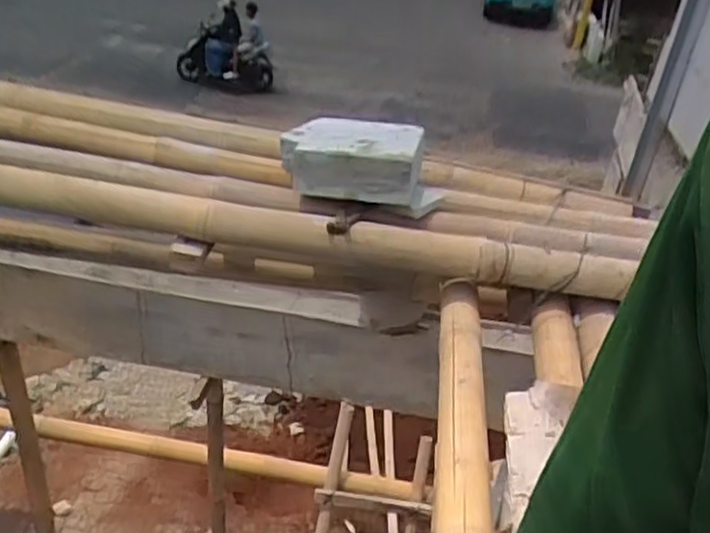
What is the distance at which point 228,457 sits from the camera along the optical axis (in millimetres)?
2760

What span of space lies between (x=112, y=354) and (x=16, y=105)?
0.988 meters

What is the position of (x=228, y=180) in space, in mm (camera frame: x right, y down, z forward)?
(-210, -143, 1146)

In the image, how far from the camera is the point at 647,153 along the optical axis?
1961 millimetres

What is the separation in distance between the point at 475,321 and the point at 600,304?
19.9cm

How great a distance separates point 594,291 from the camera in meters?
1.085

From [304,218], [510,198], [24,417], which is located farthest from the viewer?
[24,417]

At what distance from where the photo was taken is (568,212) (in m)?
1.185

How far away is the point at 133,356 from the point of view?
2.074m

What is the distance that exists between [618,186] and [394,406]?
3.139 ft

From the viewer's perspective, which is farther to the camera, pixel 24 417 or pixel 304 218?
pixel 24 417

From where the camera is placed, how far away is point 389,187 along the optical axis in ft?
3.435

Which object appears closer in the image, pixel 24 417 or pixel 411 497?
pixel 24 417

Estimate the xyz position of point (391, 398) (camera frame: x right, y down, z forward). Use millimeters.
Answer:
(104, 380, 1985)

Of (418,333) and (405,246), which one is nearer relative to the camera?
(405,246)

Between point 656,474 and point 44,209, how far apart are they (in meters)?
1.085

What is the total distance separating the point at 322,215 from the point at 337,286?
0.284m

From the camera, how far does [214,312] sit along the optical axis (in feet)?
6.315

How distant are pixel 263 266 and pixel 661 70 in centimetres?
132.0

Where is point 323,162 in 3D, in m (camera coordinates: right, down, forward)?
(-0.046, -0.155, 1.027)

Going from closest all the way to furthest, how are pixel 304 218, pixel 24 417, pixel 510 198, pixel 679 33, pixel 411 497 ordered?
1. pixel 304 218
2. pixel 510 198
3. pixel 679 33
4. pixel 24 417
5. pixel 411 497

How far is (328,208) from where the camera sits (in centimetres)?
109.5

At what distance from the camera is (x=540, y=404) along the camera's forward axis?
91.0cm
